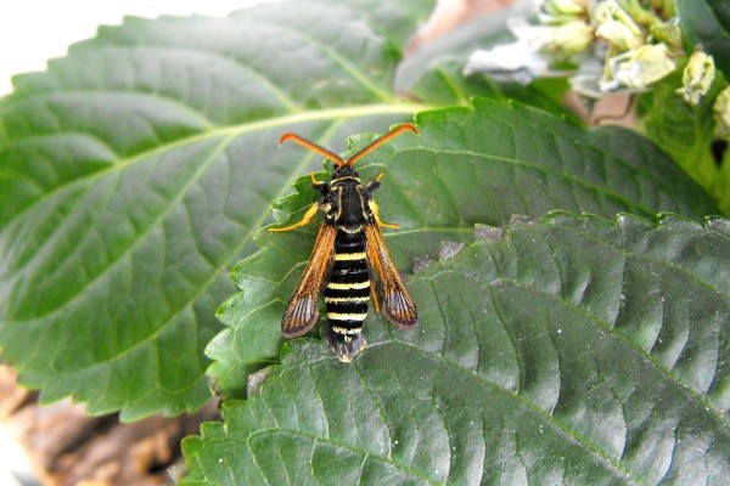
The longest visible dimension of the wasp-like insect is 2.1 cm.
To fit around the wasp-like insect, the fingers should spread 1.3 cm.
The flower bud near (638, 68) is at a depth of 13.4 cm.
